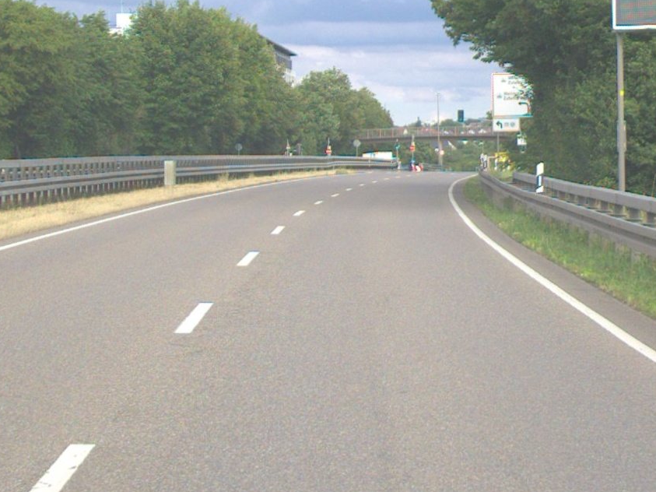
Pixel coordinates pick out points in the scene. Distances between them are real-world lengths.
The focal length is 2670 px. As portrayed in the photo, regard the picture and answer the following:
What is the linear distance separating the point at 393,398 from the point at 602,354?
12.3 ft

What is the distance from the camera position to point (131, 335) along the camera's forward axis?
67.1 ft

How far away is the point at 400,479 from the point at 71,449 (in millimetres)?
1910

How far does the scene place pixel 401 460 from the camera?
12.7 metres

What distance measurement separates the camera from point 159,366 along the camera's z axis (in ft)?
59.0

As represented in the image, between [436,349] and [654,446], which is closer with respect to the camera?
[654,446]

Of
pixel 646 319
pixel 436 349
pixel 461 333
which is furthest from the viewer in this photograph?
pixel 646 319

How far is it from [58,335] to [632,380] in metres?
5.07

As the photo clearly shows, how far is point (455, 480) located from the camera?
11963 millimetres

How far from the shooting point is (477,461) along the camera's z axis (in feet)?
41.6

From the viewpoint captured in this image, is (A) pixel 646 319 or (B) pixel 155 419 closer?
(B) pixel 155 419

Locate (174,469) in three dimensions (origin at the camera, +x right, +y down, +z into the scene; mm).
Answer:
(-716, 1031, 12483)

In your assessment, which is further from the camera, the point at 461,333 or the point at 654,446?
the point at 461,333

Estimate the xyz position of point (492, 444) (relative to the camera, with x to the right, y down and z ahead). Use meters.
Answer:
(0.83, 0.99, 13.43)

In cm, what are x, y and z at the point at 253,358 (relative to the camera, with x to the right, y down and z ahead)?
(-52, 78, 1873)

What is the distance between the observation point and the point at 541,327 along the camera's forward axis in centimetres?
2188

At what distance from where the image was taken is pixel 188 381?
16.8 meters

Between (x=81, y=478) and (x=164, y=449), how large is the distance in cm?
116

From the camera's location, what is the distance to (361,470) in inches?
481

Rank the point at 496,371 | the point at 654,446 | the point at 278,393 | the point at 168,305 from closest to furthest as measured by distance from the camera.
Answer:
the point at 654,446 < the point at 278,393 < the point at 496,371 < the point at 168,305

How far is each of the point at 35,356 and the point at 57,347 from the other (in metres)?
0.88

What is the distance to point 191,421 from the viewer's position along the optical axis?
14622mm

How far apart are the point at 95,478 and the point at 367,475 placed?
1234mm
